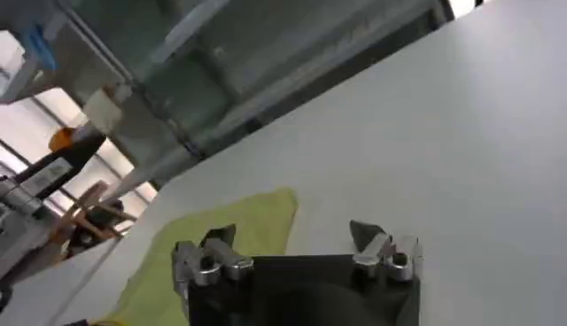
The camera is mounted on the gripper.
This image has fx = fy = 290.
the spot at pixel 166,252 or the spot at pixel 155,313 farther away: the spot at pixel 166,252
the spot at pixel 328,63 camera distance: 95.8 centimetres
the spot at pixel 166,252 distance from the spot at pixel 469,85: 42.8 centimetres
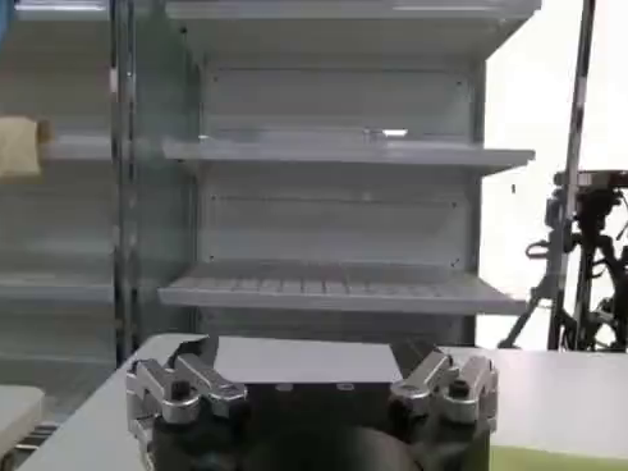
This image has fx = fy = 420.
the spot at pixel 306,182 or the spot at pixel 273,21 farther away: the spot at pixel 306,182
the spot at pixel 26,23 camera distance: 102.3 centimetres
the spot at pixel 537,96 distance from the spot at pixel 306,182: 88.7 centimetres
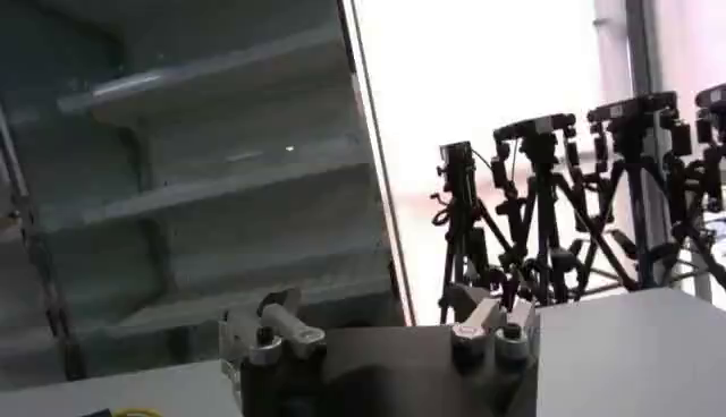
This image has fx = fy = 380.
the spot at pixel 452,158 camera distance: 109.2 centimetres
the spot at pixel 128,305 distance from the spot at pixel 298,267: 58.2 centimetres
